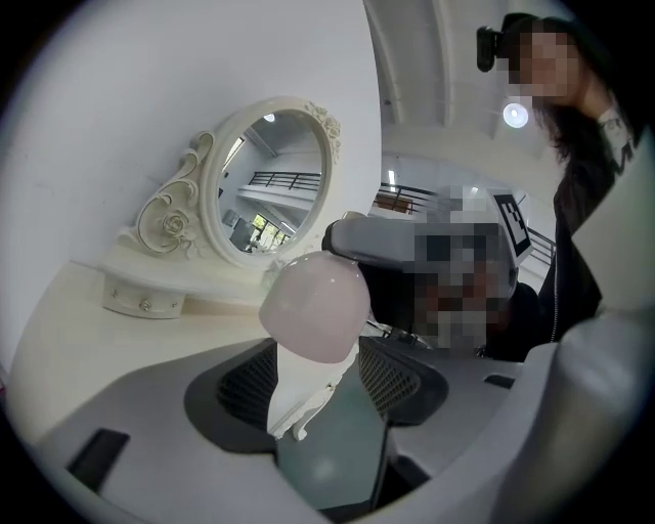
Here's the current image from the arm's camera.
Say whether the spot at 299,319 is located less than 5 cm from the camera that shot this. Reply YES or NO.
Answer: NO
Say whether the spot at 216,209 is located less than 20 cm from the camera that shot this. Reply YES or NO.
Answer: NO
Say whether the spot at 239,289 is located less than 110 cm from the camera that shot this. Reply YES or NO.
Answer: YES
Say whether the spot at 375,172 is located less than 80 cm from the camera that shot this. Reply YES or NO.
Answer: NO
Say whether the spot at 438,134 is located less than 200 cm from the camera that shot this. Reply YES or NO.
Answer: NO
